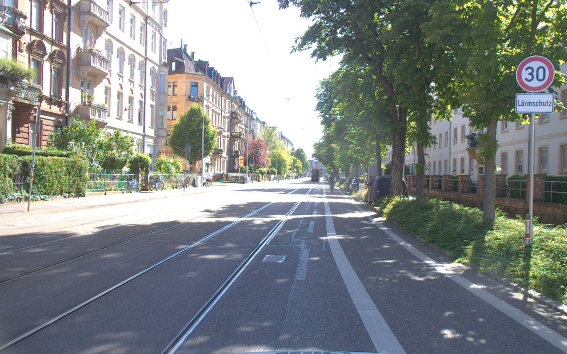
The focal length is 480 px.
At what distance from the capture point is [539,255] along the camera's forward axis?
24.6ft

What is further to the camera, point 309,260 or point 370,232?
point 370,232

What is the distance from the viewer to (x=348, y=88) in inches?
1219

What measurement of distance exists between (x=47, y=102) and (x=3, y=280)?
28790mm

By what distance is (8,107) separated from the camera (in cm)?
2483

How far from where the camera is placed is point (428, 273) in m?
7.49

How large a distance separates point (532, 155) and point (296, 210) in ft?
64.9

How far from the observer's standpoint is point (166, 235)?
36.8 ft

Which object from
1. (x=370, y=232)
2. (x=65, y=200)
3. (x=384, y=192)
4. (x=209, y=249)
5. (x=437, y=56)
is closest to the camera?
(x=209, y=249)

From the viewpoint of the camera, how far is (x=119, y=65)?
141 feet

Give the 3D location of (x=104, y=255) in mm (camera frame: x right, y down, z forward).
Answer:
(-3236, 1368, 8425)

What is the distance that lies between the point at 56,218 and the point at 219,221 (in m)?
4.88

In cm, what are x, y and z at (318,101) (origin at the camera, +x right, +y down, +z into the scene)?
(399, -908, 6266)

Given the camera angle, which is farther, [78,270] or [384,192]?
[384,192]

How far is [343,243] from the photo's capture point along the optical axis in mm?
10558

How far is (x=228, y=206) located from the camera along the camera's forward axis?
20743 mm

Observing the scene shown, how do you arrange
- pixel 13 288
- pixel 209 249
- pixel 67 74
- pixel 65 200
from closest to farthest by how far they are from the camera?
1. pixel 13 288
2. pixel 209 249
3. pixel 65 200
4. pixel 67 74

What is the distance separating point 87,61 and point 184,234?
94.7ft

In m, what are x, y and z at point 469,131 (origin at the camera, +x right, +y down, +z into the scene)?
(16.97, -3.79, 44.65)

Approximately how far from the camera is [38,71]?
1209 inches

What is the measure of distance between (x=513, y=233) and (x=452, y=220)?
1327 millimetres

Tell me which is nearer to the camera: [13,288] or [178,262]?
[13,288]

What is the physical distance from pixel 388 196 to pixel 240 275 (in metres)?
15.0
